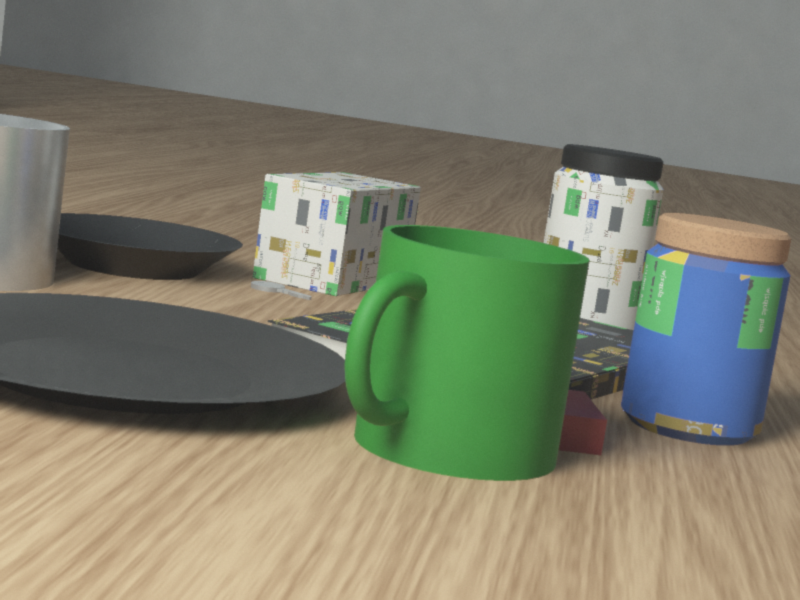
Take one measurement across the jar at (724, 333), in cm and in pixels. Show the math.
Actual size: about 6.9 cm
Edge pixels: (636, 318), (777, 342)
Size in the image = sqrt((777 - 636)^2 + (342 - 318)^2) = 143 px
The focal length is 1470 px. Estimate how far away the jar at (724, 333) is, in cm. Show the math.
Depth = focal length * actual size / size in the image = 1470 * 6.9 / 143 = 70.9 cm
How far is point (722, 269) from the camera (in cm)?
69.6
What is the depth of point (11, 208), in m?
0.833
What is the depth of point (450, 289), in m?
0.585
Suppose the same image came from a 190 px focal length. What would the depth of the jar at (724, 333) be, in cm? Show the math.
Depth = focal length * actual size / size in the image = 190 * 6.9 / 143 = 9.2 cm
